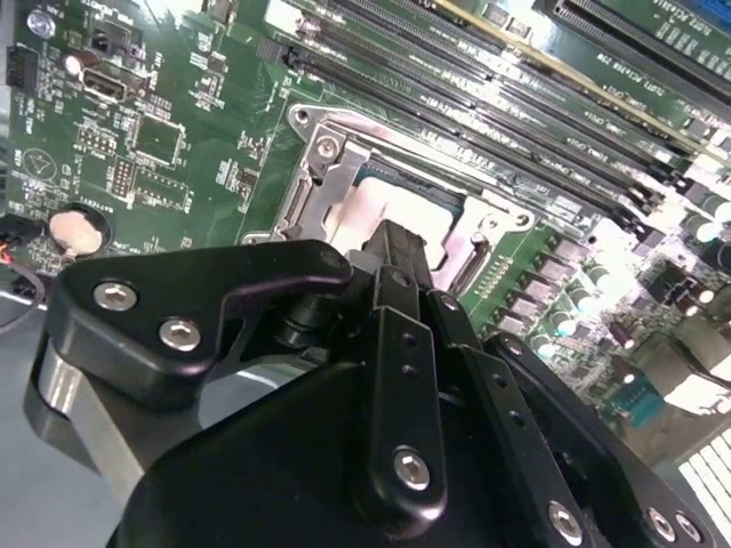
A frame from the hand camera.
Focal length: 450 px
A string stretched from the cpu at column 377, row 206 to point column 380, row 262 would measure 1.7 in.
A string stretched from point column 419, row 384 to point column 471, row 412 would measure 0.6 in.
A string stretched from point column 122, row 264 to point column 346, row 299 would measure 2.0 in.
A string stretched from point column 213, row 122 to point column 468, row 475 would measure 5.7 in.
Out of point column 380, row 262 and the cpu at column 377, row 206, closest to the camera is point column 380, row 262.
